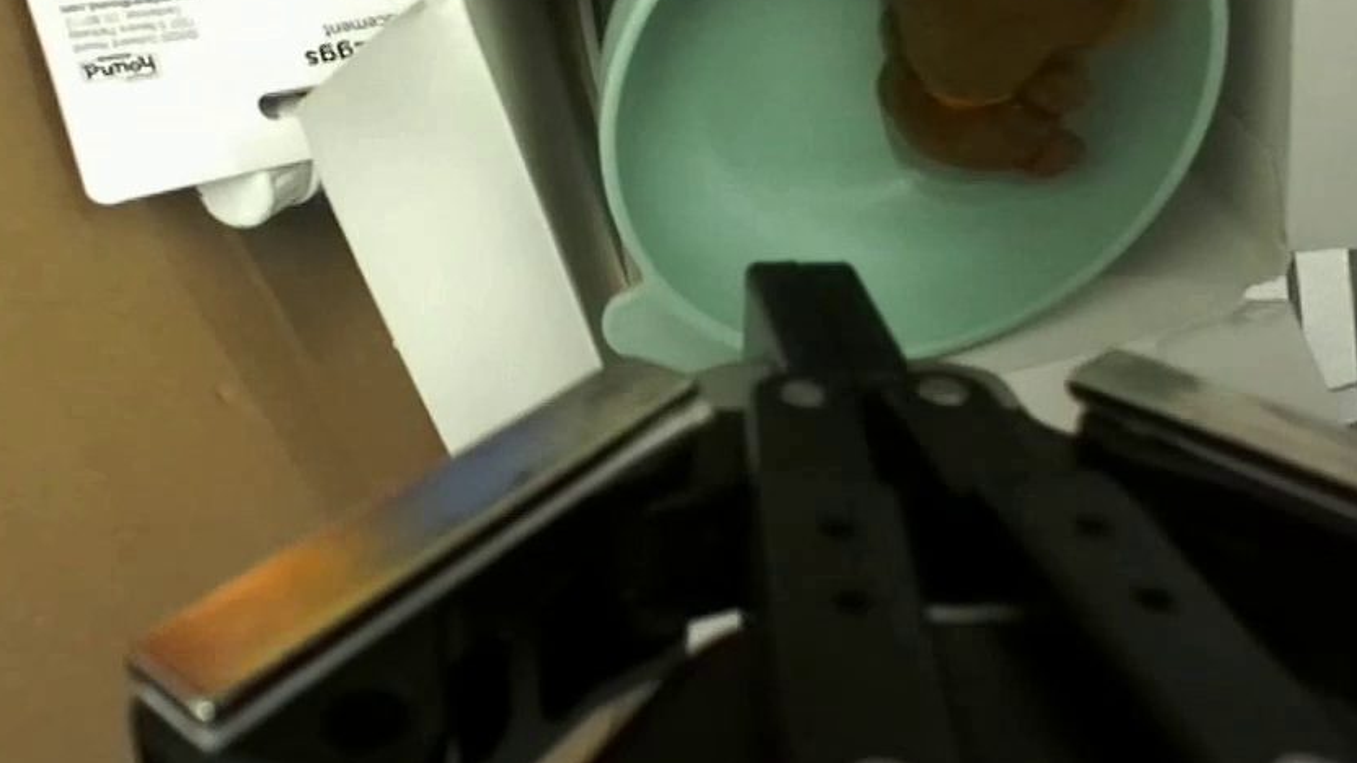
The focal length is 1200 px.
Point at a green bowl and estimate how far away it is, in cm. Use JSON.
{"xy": [764, 160], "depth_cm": 27.7}
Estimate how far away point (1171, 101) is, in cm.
23.0
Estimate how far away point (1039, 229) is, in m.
0.252
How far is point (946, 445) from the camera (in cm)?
11.8
